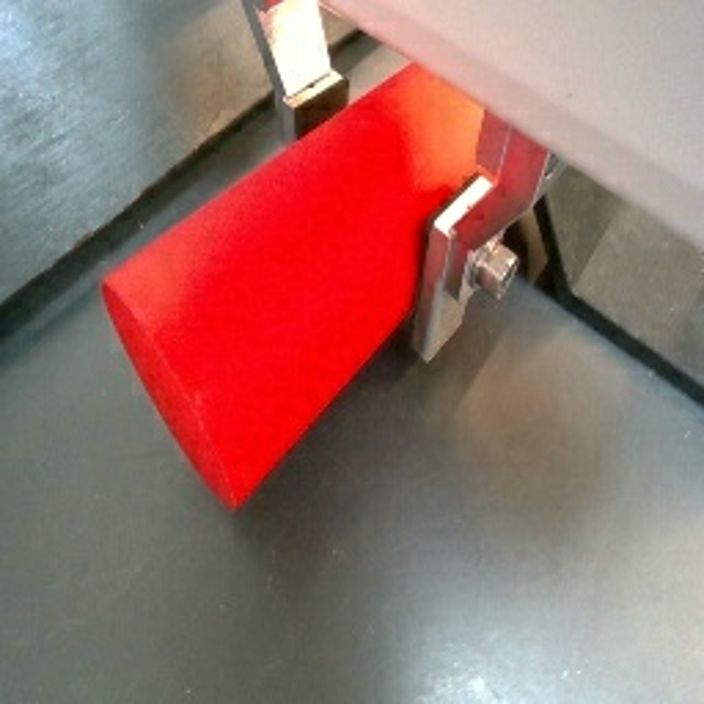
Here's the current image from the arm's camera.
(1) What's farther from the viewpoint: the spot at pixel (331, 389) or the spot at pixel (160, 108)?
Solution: spot at pixel (160, 108)
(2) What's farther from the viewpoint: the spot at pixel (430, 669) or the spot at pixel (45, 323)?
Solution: spot at pixel (45, 323)
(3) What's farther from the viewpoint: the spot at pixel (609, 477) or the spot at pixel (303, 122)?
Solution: spot at pixel (303, 122)
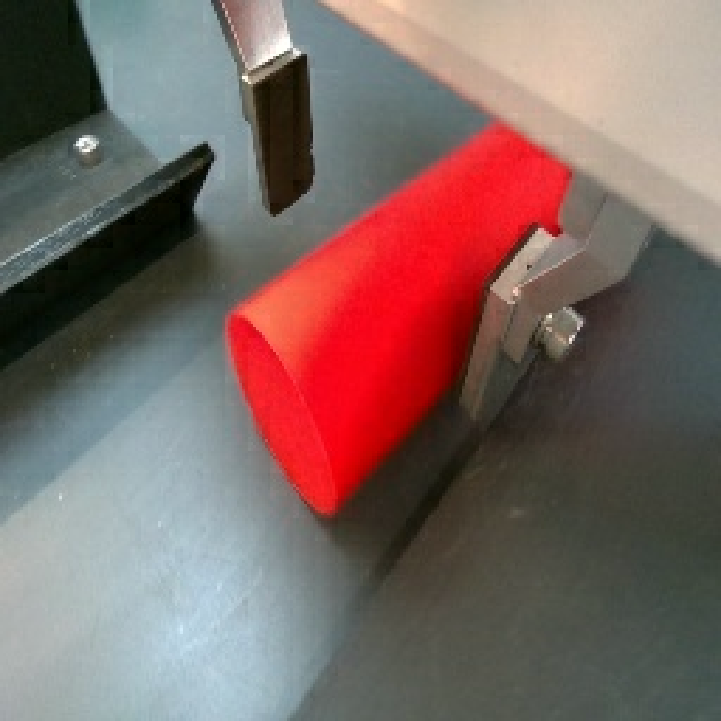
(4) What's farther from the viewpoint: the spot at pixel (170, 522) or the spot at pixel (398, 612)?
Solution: spot at pixel (170, 522)
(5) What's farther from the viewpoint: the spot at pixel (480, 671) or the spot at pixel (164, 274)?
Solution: spot at pixel (164, 274)
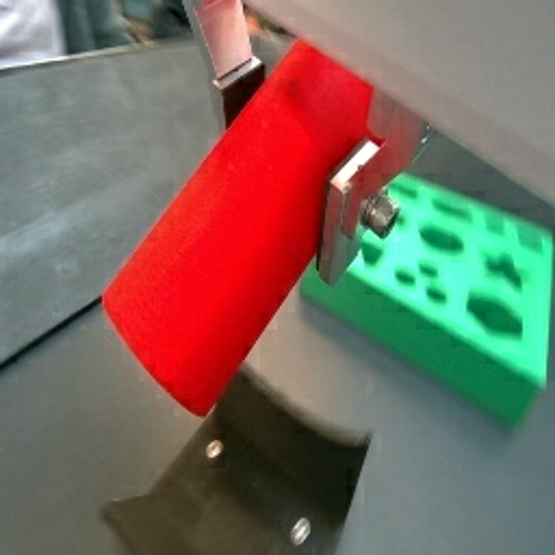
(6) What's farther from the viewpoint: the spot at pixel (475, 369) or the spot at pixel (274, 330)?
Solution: spot at pixel (274, 330)
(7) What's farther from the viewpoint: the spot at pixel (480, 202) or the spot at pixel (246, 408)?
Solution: spot at pixel (480, 202)
